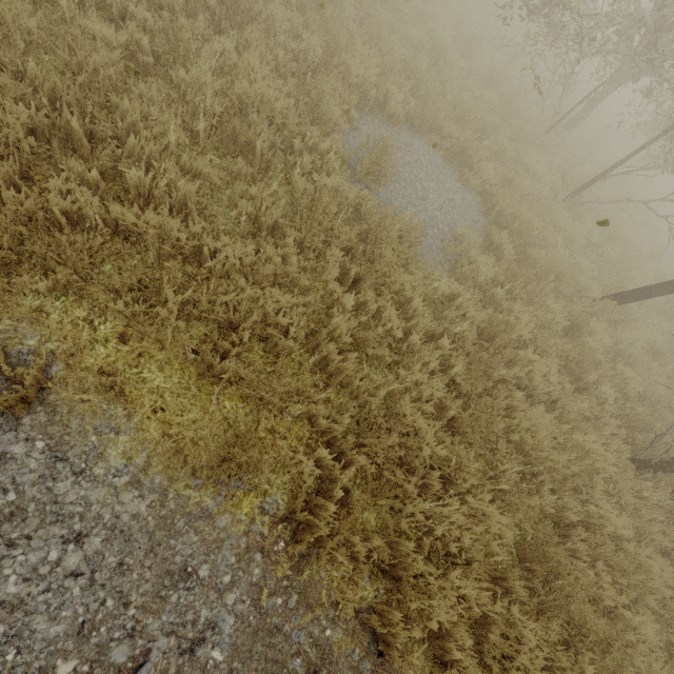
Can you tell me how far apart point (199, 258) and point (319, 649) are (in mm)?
3385

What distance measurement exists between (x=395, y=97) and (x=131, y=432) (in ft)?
23.2

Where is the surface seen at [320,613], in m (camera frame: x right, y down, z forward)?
(-0.13, 2.13, 2.59)

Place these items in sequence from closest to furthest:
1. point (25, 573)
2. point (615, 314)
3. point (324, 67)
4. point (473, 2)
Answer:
point (25, 573) → point (324, 67) → point (615, 314) → point (473, 2)

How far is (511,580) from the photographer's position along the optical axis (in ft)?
11.0

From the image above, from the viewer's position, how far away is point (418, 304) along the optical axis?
425 centimetres

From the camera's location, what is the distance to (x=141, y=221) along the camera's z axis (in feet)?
8.37

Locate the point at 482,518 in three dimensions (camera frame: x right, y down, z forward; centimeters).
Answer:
(140, 175, 324)

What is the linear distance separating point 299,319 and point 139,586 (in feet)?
7.68

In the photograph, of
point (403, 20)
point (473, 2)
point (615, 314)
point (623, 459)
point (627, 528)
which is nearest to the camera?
point (627, 528)

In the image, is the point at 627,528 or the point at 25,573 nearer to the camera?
the point at 25,573

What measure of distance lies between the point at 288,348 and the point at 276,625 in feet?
6.91

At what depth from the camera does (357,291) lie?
3994 millimetres

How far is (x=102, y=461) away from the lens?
2295mm

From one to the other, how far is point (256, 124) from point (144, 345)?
297 cm

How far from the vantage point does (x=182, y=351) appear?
2678 mm

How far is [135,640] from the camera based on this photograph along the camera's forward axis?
2.04 meters

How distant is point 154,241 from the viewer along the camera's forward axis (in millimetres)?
2873

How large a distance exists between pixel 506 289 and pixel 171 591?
601 cm

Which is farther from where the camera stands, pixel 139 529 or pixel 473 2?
pixel 473 2

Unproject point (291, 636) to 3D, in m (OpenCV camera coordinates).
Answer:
(-0.33, 2.17, 2.44)

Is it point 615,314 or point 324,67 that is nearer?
point 324,67

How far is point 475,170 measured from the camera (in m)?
7.55
